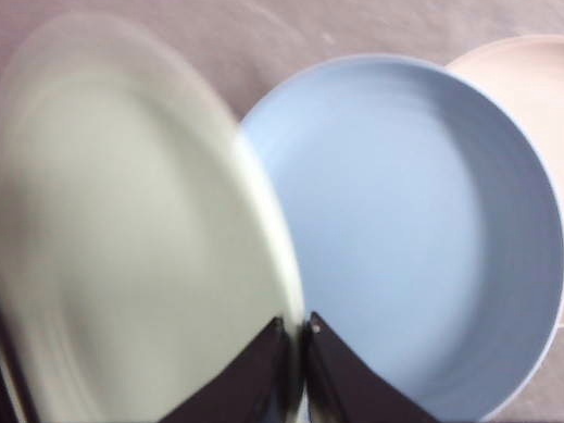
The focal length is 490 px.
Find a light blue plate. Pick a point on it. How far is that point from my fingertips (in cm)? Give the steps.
Where the fingertips would meet: at (295, 329), depth ≈ 13.3 cm
Light blue plate: at (416, 197), depth ≈ 25.5 cm
Forward = object depth - fingertip depth = 25.5 - 13.3 = 12.2 cm
Right of the fingertips ≈ 6.2 cm
Down from the fingertips ≈ -4.4 cm
Total distance = √(forward² + right² + down²) = √(12.2² + 6.2² + (-4.4)²) = 14.4 cm
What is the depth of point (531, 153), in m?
0.210
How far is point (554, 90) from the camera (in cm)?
34.2
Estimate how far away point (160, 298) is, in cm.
16.4
